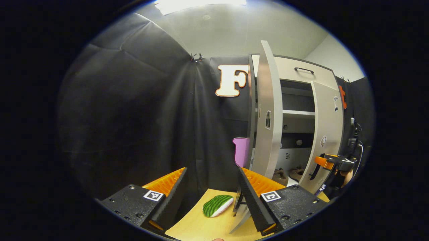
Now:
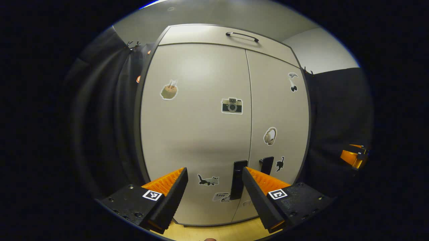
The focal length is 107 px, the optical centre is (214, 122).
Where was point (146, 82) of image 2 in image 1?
[260, 104]
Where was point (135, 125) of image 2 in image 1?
[253, 133]
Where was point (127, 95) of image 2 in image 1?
[206, 105]
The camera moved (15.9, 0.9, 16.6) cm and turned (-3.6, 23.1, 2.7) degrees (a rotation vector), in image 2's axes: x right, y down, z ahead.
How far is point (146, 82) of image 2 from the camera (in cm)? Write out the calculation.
Match in image 1: (260, 104)
Lens distortion: too large to triangulate
Estimated depth ≈ 18.9 cm
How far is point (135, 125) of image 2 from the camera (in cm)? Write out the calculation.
Match in image 1: (253, 133)
Lens distortion: too large to triangulate
Estimated depth ≈ 18.5 cm
